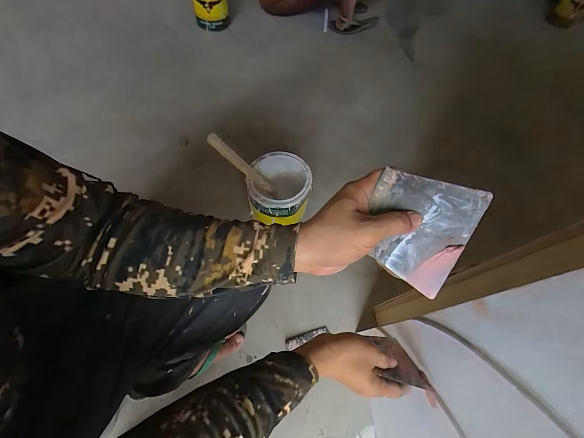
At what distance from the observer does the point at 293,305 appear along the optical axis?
713mm

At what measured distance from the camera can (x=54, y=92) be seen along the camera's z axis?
91.8cm

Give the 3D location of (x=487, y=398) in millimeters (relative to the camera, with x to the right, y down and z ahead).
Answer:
(217, 199, 290)

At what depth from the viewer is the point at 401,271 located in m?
0.260

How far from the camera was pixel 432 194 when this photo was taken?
25.3 centimetres

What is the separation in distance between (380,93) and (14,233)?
1154mm

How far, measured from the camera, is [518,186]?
1.055 metres

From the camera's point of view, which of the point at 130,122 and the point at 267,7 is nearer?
the point at 130,122

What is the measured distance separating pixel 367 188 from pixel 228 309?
0.226m

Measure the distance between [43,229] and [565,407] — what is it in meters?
0.468

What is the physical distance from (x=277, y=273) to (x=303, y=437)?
0.529 meters

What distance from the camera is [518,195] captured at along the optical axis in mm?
1060

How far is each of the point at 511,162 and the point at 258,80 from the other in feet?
3.605

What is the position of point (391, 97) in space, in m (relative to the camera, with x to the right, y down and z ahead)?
(0.404, -0.492, 1.054)

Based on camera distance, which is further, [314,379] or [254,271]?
[314,379]

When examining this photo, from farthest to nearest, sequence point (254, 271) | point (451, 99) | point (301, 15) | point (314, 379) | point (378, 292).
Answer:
1. point (301, 15)
2. point (451, 99)
3. point (378, 292)
4. point (314, 379)
5. point (254, 271)

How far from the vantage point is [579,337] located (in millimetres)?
206

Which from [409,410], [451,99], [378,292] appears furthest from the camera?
[451,99]

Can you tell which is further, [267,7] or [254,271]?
[267,7]

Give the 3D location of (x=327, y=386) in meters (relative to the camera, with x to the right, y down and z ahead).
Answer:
(0.086, 0.406, 0.634)

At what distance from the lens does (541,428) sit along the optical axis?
0.235 metres

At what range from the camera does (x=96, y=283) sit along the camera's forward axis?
0.288 m

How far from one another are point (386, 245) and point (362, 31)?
1276 mm
